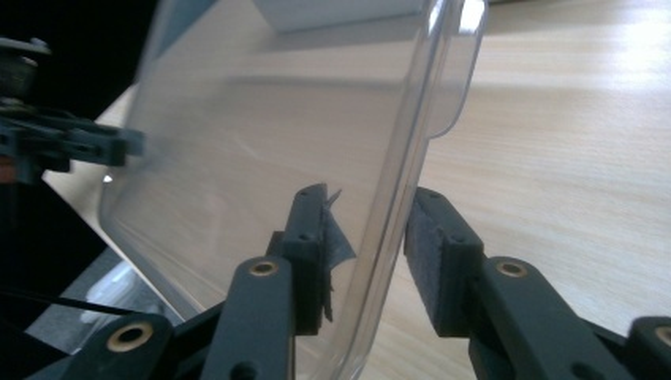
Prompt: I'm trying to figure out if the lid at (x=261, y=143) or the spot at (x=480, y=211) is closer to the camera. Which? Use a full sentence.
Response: The nearer to the camera, of the lid at (x=261, y=143) and the spot at (x=480, y=211), is the spot at (x=480, y=211).

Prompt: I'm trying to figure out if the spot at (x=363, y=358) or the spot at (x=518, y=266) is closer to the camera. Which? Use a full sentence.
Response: The nearer to the camera, of the spot at (x=363, y=358) and the spot at (x=518, y=266), is the spot at (x=518, y=266).

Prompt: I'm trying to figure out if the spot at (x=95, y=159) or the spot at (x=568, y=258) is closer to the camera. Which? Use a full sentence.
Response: The nearer to the camera, of the spot at (x=95, y=159) and the spot at (x=568, y=258), is the spot at (x=568, y=258).

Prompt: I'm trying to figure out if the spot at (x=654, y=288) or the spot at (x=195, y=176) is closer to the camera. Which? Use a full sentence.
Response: The nearer to the camera, of the spot at (x=654, y=288) and the spot at (x=195, y=176), is the spot at (x=654, y=288).

